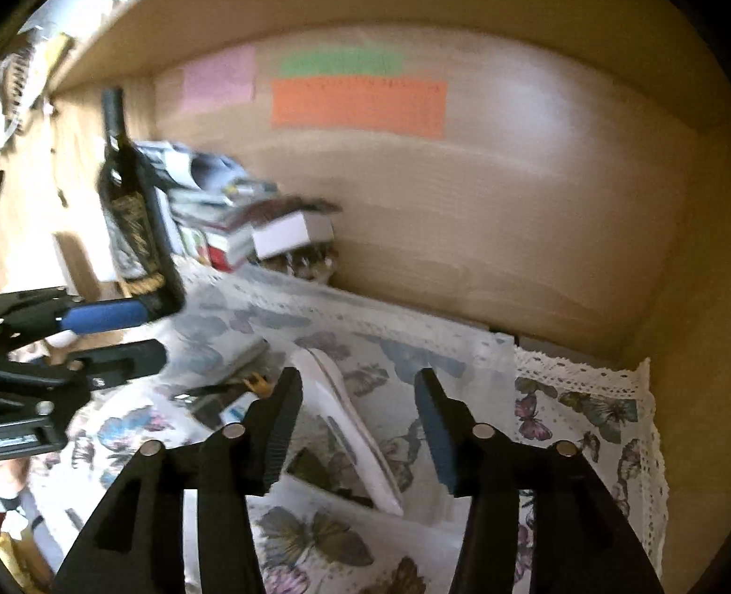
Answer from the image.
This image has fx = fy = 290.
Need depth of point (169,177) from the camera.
Maybe 10.0 inches.

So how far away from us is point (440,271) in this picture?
It's roughly 13.4 inches from the lens.

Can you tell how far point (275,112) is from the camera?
About 11.5 inches.

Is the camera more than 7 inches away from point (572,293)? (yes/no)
yes

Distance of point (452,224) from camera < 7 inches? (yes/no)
no

